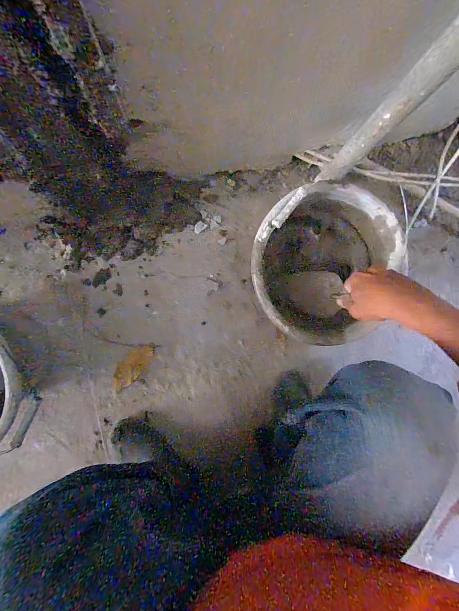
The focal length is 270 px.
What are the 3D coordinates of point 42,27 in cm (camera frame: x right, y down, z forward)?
(-28.5, -42.4, 40.6)

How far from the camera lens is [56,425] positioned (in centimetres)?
65.0

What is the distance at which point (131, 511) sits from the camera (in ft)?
1.17

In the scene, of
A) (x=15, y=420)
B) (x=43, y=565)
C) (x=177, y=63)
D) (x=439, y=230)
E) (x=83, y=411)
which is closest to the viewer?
(x=43, y=565)

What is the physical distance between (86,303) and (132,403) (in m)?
0.26

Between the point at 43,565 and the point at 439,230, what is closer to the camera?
the point at 43,565

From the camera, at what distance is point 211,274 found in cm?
67.4

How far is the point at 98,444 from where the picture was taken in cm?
64.6

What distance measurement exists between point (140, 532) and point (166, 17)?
32.58 inches

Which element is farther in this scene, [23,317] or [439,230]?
[439,230]

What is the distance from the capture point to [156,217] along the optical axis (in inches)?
25.46

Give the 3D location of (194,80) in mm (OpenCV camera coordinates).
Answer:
(-75, -471, 558)

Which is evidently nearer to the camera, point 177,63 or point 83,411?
point 177,63

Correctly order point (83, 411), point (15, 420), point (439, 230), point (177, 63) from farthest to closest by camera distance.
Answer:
point (439, 230)
point (83, 411)
point (177, 63)
point (15, 420)

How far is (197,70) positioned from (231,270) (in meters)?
0.42

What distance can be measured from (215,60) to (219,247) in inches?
14.91

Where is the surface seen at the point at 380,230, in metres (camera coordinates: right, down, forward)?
(0.292, -0.146, 0.524)

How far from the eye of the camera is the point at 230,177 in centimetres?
67.0

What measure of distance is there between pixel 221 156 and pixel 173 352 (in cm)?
48.9

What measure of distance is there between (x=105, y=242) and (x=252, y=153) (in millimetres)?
413

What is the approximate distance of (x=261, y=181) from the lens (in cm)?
68.6

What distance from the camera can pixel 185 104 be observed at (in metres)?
0.58

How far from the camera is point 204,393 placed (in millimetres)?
664
